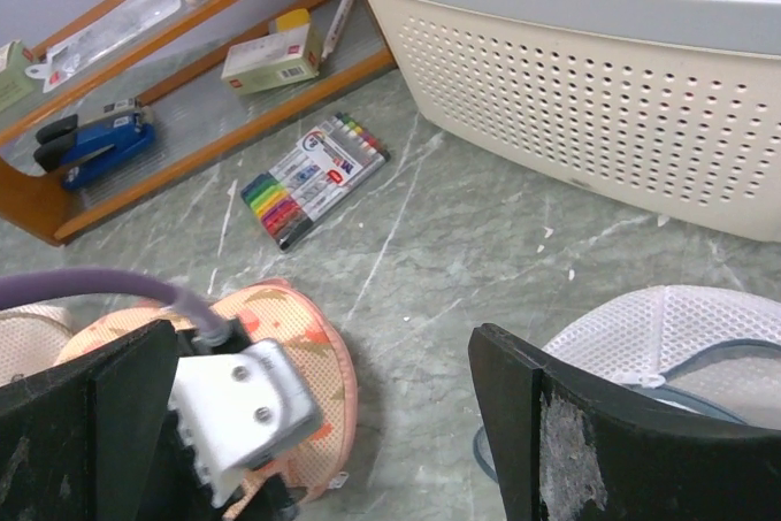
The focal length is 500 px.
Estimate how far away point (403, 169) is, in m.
0.479
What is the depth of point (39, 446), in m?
0.082
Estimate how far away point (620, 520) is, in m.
0.070
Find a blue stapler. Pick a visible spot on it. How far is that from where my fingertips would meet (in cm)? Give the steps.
Where the fingertips would meet: at (322, 336), depth ≈ 14.9 cm
Blue stapler: at (86, 146), depth ≈ 63.9 cm
Ahead = object depth − fingertip depth = 63.9 − 14.9 = 49.0 cm
Right of the fingertips ≈ -32.2 cm
Down from the fingertips ≈ -18.2 cm
Total distance = √(ahead² + right² + down²) = √(49.0² + (-32.2)² + (-18.2)²) = 61.4 cm
